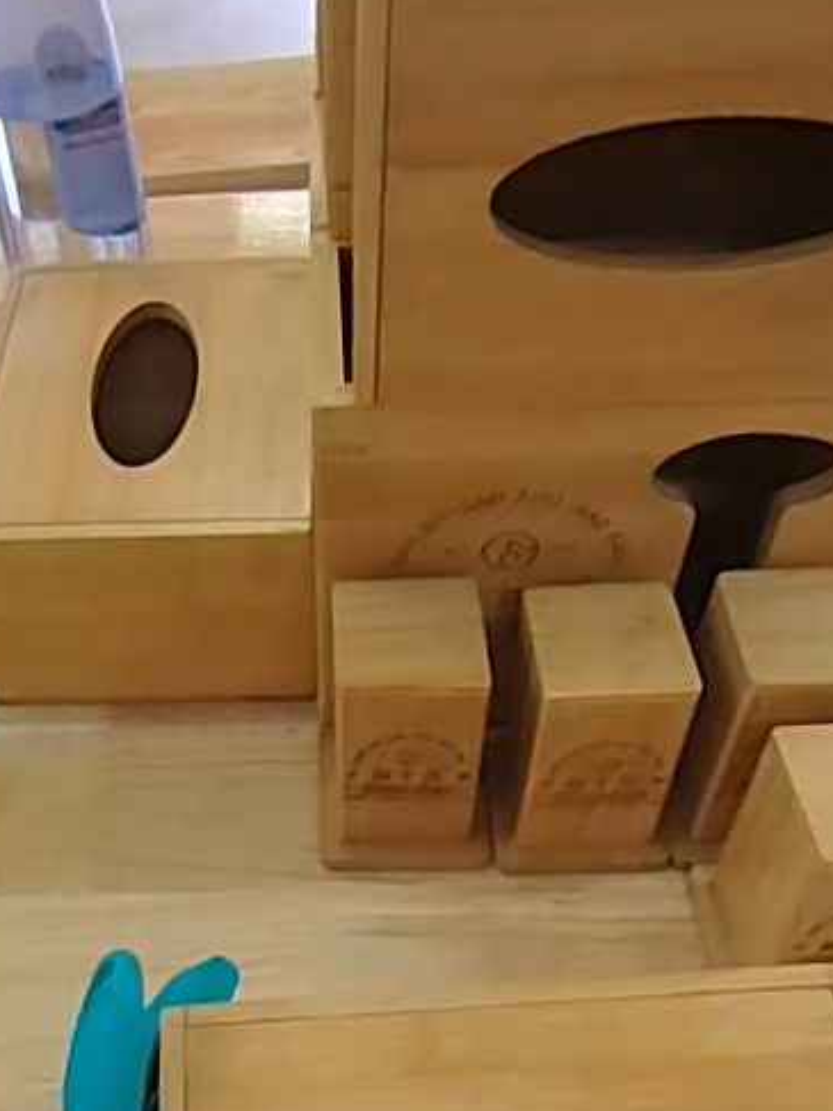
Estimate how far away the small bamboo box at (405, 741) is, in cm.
40.0
